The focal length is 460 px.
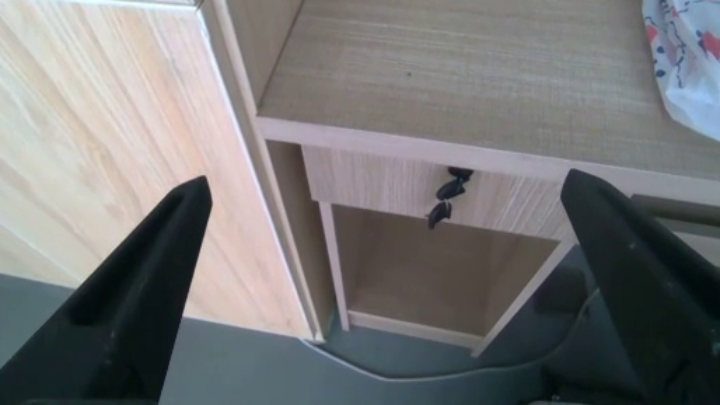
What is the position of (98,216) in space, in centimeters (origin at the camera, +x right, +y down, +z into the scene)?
(-32.1, 1.7, 55.3)

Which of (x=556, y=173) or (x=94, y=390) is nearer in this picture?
(x=94, y=390)

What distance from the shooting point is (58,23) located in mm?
293

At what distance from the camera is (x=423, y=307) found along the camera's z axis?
0.859m

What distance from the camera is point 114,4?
0.274 meters

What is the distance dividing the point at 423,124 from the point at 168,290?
284 mm

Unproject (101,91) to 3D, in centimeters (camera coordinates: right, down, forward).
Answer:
(-19.8, -8.5, 34.6)

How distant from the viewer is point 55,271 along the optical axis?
84.1 cm

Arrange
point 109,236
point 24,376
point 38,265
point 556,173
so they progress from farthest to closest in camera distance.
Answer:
point 38,265
point 109,236
point 556,173
point 24,376

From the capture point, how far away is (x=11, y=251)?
77.9cm

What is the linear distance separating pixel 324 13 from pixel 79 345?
0.404 meters

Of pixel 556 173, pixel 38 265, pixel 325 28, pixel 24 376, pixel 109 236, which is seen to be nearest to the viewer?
pixel 24 376

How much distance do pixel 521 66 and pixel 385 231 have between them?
57.5 cm

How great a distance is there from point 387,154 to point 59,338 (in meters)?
0.304

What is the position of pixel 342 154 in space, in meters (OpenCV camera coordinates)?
(-0.015, -0.041, 0.403)

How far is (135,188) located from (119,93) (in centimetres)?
15.4

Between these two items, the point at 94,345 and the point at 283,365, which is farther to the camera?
the point at 283,365

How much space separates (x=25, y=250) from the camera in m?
0.750

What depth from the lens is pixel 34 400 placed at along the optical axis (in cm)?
6.6

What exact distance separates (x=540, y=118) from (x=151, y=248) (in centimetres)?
32.8

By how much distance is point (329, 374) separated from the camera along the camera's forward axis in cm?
91.1

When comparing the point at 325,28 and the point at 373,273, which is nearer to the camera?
the point at 325,28

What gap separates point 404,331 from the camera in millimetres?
915
